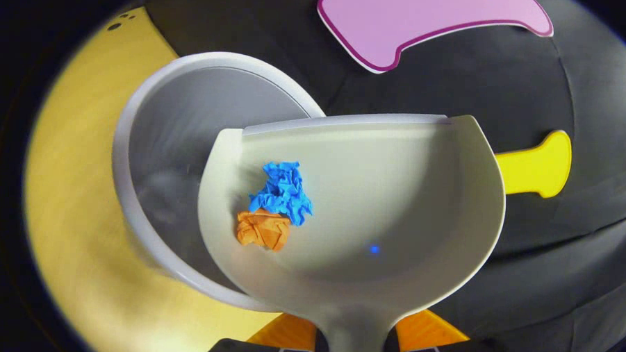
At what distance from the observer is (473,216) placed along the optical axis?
10.9 centimetres

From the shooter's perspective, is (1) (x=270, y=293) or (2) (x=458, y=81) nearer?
(1) (x=270, y=293)

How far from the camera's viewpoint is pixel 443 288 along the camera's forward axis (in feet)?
0.273

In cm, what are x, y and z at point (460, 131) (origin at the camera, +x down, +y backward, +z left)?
(-4.2, -13.9, -10.9)

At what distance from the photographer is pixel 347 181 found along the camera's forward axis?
14.8 cm

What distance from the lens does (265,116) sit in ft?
0.753

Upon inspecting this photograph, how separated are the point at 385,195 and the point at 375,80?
19.7cm

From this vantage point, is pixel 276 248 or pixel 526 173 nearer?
pixel 276 248

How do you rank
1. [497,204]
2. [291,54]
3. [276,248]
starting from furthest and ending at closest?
[291,54] > [276,248] > [497,204]

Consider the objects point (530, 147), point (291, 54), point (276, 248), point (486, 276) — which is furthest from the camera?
point (486, 276)

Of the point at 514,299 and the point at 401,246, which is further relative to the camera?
the point at 514,299

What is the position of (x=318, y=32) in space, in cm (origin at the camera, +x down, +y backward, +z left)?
(-21.9, -24.1, 0.5)

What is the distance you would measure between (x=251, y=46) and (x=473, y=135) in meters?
0.342

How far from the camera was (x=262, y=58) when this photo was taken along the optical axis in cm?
30.4

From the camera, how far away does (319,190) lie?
0.150 metres

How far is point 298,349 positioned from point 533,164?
0.334m

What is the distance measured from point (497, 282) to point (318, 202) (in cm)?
66.7

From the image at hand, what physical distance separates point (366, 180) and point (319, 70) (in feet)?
0.733

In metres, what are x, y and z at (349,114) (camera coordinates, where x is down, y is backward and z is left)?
(-0.102, -0.308, -0.049)

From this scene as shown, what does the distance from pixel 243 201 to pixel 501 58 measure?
0.329 metres

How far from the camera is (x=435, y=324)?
0.233 feet

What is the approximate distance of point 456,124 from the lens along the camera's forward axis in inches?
5.59

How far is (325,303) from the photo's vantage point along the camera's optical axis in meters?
0.101
